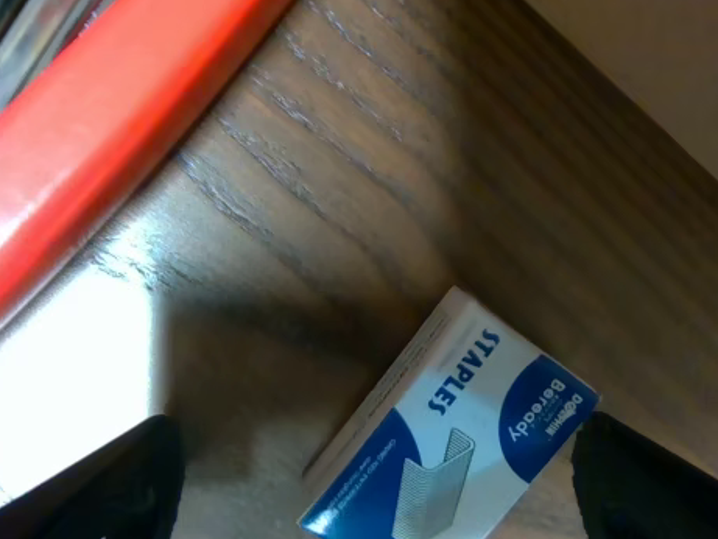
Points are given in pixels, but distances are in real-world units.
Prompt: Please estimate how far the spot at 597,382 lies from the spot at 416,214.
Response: 5.4 cm

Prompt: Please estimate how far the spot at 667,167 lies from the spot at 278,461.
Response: 9.8 cm

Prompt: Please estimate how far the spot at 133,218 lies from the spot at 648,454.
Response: 9.4 cm

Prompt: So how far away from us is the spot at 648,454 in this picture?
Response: 7.6 cm

